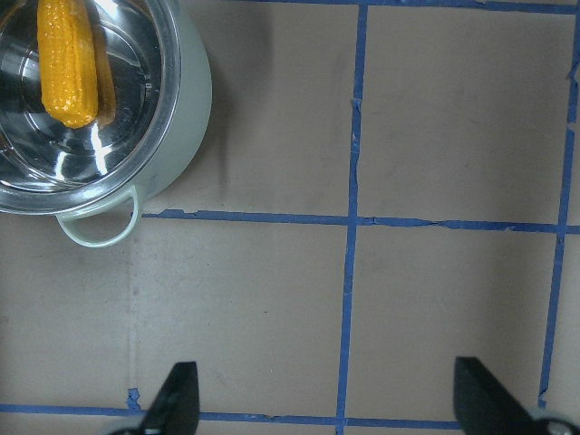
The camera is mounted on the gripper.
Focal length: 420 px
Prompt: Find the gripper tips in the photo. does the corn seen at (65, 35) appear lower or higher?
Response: higher

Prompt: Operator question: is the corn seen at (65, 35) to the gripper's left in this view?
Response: yes

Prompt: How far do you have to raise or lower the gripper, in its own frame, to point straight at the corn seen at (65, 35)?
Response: up 20.0 cm

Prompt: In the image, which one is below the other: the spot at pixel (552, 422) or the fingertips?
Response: the spot at pixel (552, 422)

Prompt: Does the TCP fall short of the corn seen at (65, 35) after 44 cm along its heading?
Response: no

